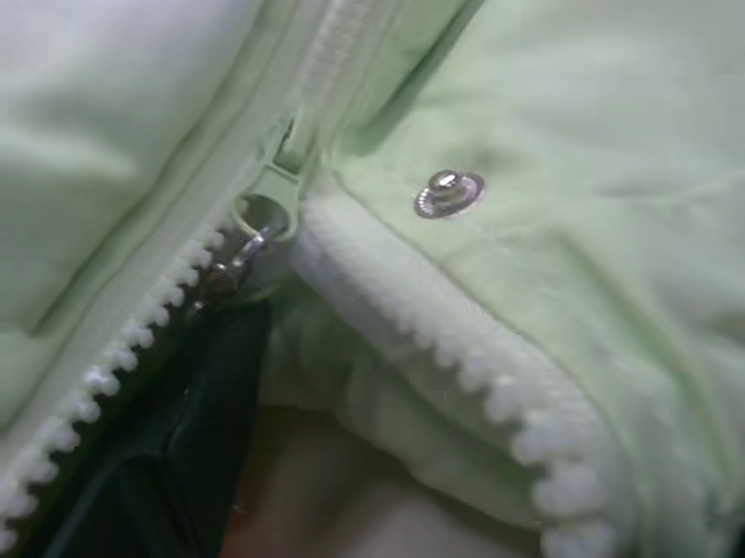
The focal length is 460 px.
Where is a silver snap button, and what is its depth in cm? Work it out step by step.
Position in the image: (449, 191)
Edges: (416, 213), (476, 174)
Span in pixels = √((476 - 416)² + (213 - 174)²) = 72 px
True span ≈ 1.2 cm
Depth = focal length · true span / span in pixels = 460 · 1.2 / 72 = 7.7 cm
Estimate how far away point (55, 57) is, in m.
0.068
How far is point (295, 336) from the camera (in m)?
0.086
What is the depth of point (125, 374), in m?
0.068
